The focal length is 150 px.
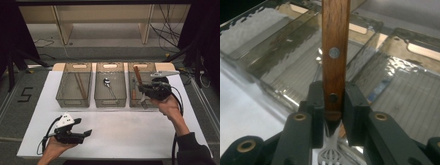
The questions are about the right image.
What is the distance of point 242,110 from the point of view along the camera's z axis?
0.294 meters

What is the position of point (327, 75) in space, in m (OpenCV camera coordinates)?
(-0.002, -0.004, 0.089)

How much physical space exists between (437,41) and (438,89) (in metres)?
0.095

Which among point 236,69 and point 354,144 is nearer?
point 354,144

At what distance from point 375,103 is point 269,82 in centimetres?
22.9

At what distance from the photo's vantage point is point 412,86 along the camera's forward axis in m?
0.319

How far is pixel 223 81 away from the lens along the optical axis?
0.341 meters

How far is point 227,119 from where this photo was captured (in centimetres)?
28.1

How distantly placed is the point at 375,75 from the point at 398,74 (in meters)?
0.051

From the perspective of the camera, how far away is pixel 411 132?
262mm

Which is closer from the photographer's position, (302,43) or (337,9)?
(337,9)

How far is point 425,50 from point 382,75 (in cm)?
9.6

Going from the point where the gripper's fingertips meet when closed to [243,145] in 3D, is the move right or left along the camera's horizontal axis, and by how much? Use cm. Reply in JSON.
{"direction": "left", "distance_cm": 3.4}

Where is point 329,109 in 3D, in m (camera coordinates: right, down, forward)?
(0.000, 0.017, 0.095)

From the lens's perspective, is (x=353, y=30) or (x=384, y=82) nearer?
(x=384, y=82)

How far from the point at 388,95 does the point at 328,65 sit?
249mm

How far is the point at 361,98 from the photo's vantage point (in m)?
0.082

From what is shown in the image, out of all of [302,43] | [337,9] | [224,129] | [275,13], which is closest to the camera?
[337,9]

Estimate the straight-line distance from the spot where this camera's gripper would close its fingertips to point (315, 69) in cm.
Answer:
24.6

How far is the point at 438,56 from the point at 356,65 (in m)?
0.168

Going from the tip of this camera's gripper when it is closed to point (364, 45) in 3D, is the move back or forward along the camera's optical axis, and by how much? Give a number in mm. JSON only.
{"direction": "forward", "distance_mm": 171}

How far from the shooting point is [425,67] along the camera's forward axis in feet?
1.127

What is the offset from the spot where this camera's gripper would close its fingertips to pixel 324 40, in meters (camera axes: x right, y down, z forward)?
(-0.003, -0.030, -0.028)

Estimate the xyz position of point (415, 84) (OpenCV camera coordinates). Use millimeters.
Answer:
(176, 5, 321)

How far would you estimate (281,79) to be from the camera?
1.108ft

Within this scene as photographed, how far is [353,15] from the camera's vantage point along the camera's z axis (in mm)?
362

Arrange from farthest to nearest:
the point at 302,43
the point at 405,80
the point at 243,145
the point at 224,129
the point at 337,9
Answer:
the point at 302,43, the point at 405,80, the point at 224,129, the point at 337,9, the point at 243,145
